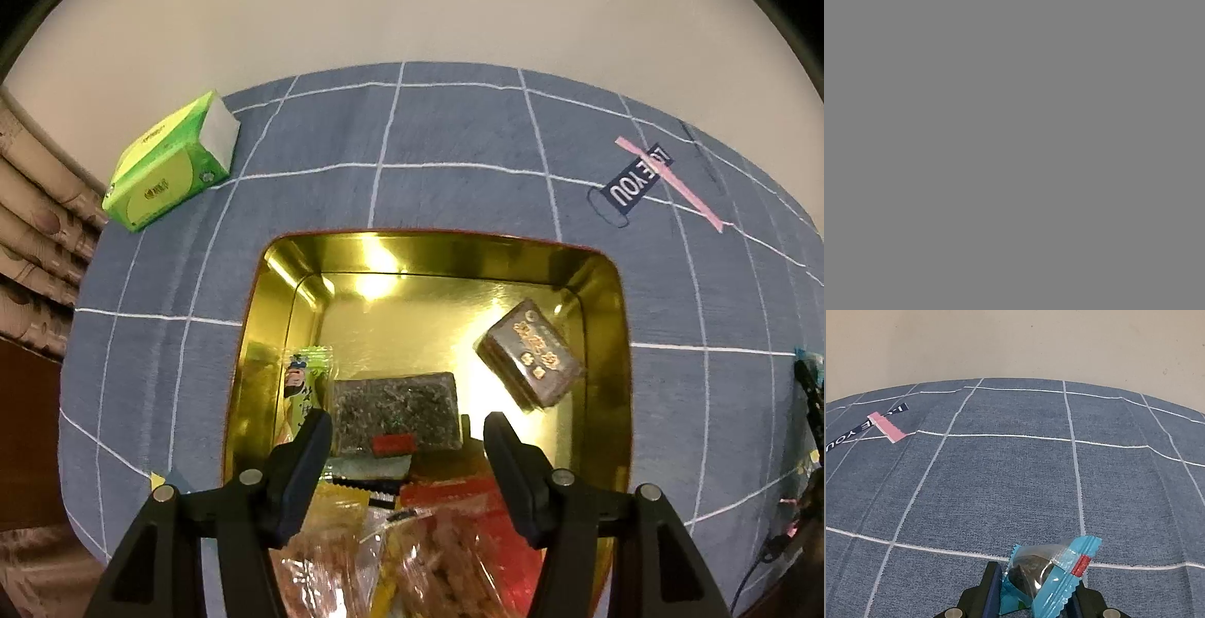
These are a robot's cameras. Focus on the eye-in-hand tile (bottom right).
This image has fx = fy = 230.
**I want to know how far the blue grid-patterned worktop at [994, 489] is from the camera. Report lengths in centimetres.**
Around 17.2 cm.

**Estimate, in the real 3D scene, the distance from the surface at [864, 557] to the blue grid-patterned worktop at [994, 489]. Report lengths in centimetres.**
Around 10.8 cm.

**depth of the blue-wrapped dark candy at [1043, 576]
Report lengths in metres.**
Around 0.087 m.

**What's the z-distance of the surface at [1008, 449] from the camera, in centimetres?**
Around 20.9 cm.

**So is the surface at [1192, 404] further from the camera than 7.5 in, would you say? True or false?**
True.

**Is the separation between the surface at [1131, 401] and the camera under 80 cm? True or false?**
True.

